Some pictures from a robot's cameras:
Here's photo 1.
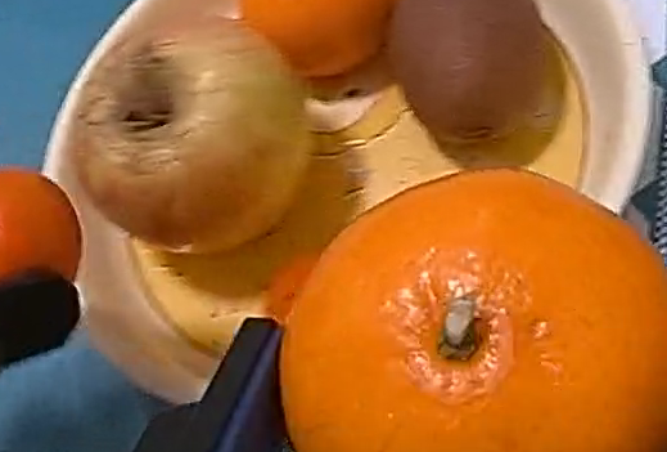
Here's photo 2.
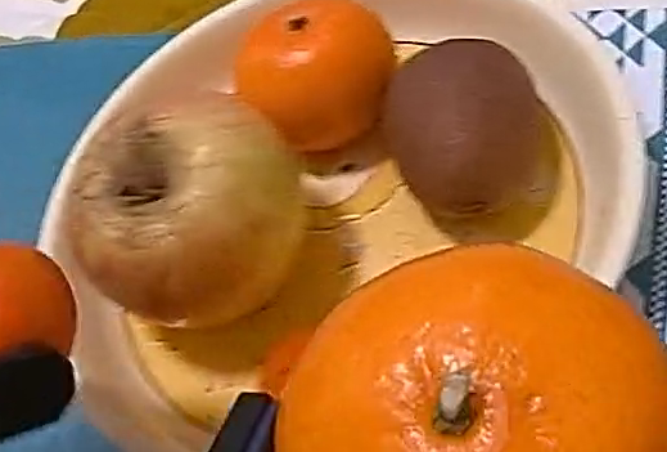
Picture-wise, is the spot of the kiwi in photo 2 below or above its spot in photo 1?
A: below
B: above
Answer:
A
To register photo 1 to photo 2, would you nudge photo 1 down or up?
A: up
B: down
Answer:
B
